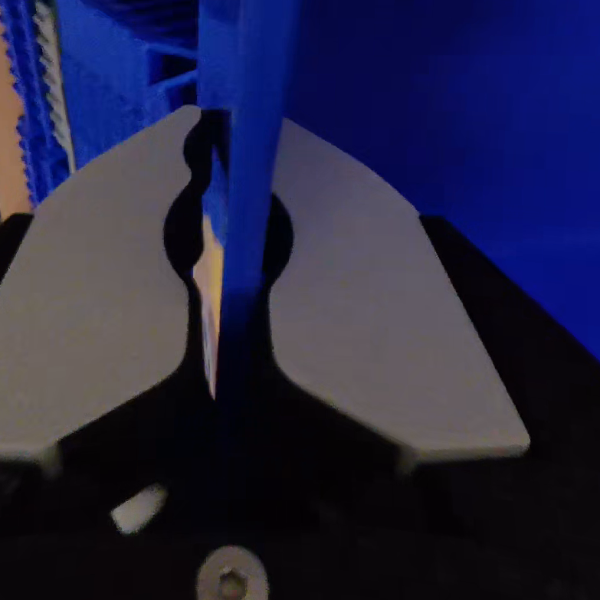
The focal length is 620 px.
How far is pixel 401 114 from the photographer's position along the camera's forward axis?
188 millimetres

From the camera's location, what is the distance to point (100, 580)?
55 millimetres

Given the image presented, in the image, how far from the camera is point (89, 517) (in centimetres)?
6.1

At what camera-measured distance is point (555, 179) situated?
230 millimetres

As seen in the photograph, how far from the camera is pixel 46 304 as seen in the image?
7.9cm

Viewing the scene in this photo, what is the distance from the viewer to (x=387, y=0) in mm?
159

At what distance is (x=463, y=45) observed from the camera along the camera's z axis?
0.178 metres

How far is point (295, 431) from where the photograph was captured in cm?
7.6
